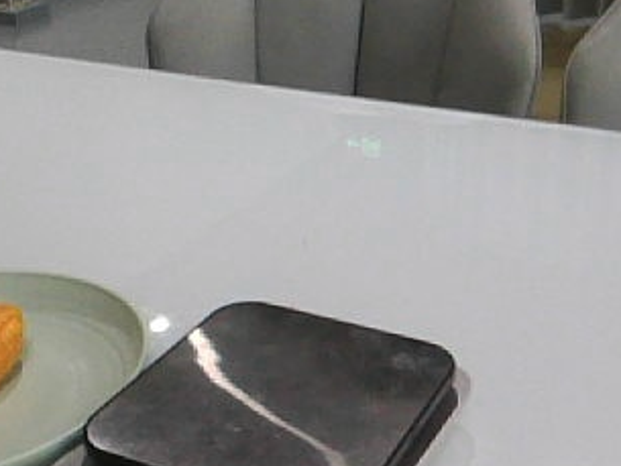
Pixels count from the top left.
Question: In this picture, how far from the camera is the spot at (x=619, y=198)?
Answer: 75.4 cm.

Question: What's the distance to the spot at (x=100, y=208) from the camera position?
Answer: Around 76.3 cm.

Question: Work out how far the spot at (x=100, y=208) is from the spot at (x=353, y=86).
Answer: Roughly 61.0 cm in a straight line.

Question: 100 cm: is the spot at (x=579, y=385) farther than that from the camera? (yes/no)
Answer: no

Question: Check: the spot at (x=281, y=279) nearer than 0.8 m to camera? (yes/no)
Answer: yes

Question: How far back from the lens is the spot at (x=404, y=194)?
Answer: Close to 77.2 cm.

